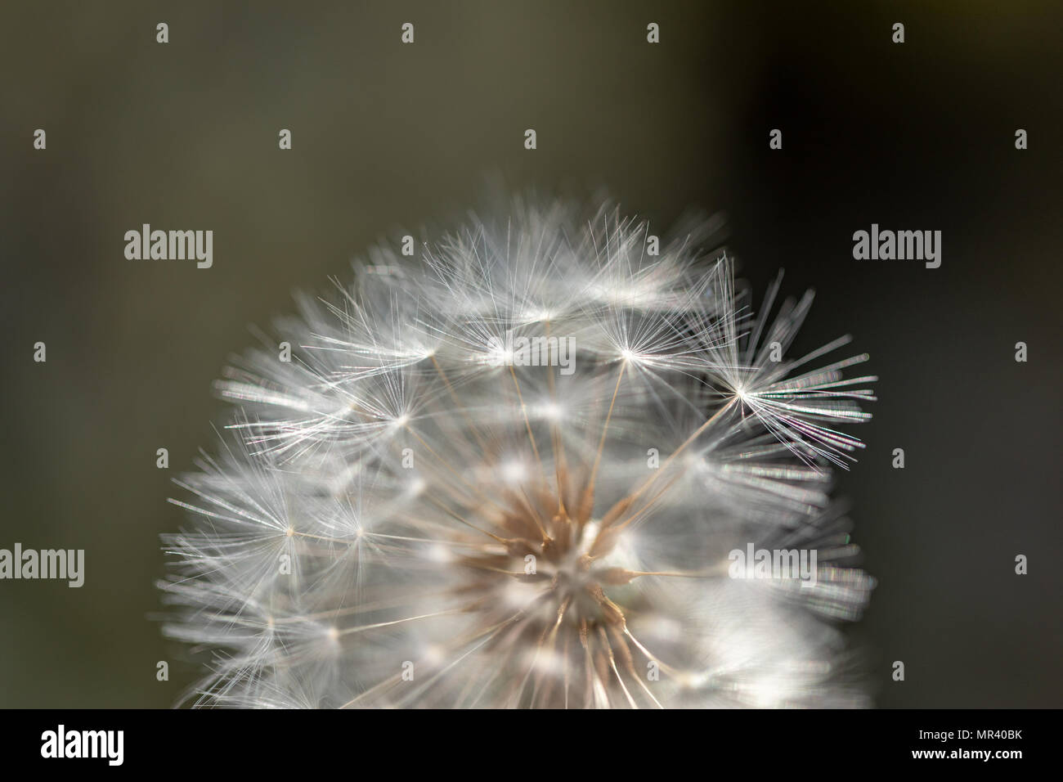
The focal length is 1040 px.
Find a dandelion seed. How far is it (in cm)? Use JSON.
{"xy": [522, 488], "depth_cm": 5.6}
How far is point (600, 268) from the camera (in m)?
0.061
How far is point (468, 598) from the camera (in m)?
0.054
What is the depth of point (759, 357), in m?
0.058
